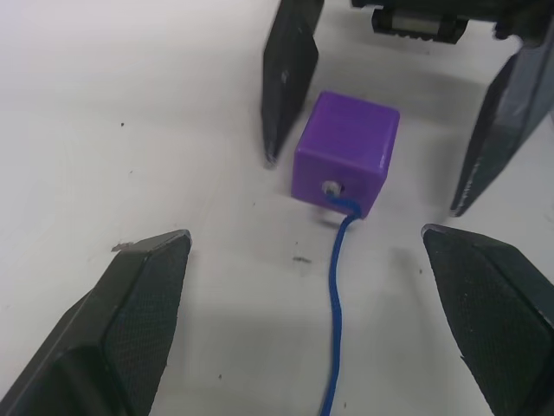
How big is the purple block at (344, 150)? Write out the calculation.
Real size ≈ 3.8 cm
Endpoints: (328, 208), (358, 100)
Size in the image = sqrt((358 - 328)^2 + (208 - 100)^2) = 112 px
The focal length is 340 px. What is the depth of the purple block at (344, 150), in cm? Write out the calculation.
Distance = focal length * real size / size in the image = 340 * 3.8 / 112 = 11.5 cm
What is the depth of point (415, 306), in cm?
10.6
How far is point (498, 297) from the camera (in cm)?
6.8
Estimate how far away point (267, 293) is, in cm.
10.8
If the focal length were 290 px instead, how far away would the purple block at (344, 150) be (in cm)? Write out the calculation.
Distance = focal length * real size / size in the image = 290 * 3.8 / 112 = 9.8 cm
